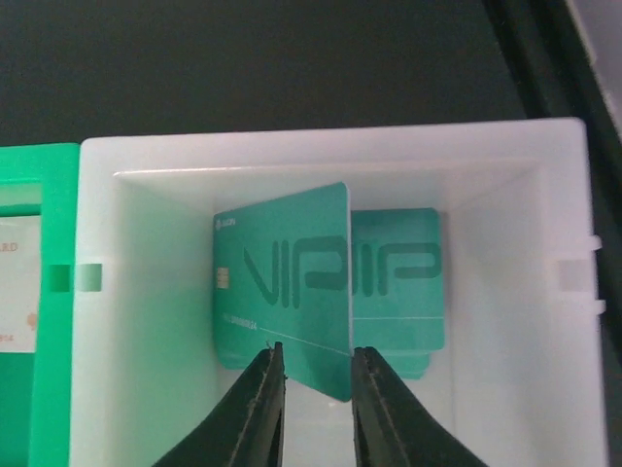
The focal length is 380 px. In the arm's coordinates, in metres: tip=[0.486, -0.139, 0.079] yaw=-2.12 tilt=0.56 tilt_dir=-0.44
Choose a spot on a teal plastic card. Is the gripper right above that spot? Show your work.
Teal plastic card: at (398, 304)
Going straight down, the gripper lands at: (319, 361)
Offset right in the picture ≈ 0.028 m
Offset up in the picture ≈ 0.012 m
Picture right, in the arm's axes = (cos(yaw), sin(yaw)) = (cos(-2.12), sin(-2.12)) = (-0.522, -0.853)
Picture up, in the arm's axes = (-sin(yaw), cos(yaw)) = (0.853, -0.522)
Move = offset right × picture right + offset up × picture up = 0.028 × (-0.522, -0.853) + 0.012 × (0.853, -0.522) = (-0.004, -0.030) m
Target = tip + move = (0.486, -0.139) + (-0.004, -0.030) = (0.482, -0.169) m
Distance to move = √((-0.004)² + (-0.030)²) = 0.030 m
Lined up (within 0.02 m)? 0.030 ≥ 0.02, so no
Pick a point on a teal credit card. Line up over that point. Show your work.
Teal credit card: at (282, 250)
Going straight down, the gripper lands at: (319, 361)
Offset right in the picture ≈ -0.012 m
Offset up in the picture ≈ 0.031 m
Picture right, in the arm's axes = (cos(yaw), sin(yaw)) = (cos(-2.12), sin(-2.12)) = (-0.522, -0.853)
Picture up, in the arm's axes = (-sin(yaw), cos(yaw)) = (0.853, -0.522)
Move = offset right × picture right + offset up × picture up = -0.012 × (-0.522, -0.853) + 0.031 × (0.853, -0.522) = (0.033, -0.006) m
Target = tip + move = (0.486, -0.139) + (0.033, -0.006) = (0.519, -0.145) m
Distance to move = √(0.033² + (-0.006)²) = 0.034 m
Already lined up (within 0.02 m)? 0.034 ≥ 0.02, so no
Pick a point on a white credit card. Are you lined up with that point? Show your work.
White credit card: at (20, 233)
Going straight down, the gripper lands at: (319, 361)
Offset right in the picture ≈ -0.123 m
Offset up in the picture ≈ 0.041 m
Picture right, in the arm's axes = (cos(yaw), sin(yaw)) = (cos(-2.12), sin(-2.12)) = (-0.522, -0.853)
Picture up, in the arm's axes = (-sin(yaw), cos(yaw)) = (0.853, -0.522)
Move = offset right × picture right + offset up × picture up = -0.123 × (-0.522, -0.853) + 0.041 × (0.853, -0.522) = (0.099, 0.084) m
Target = tip + move = (0.486, -0.139) + (0.099, 0.084) = (0.585, -0.055) m
Distance to move = √(0.099² + 0.084²) = 0.130 m
Lined up (within 0.02 m)? 0.130 ≥ 0.02, so no
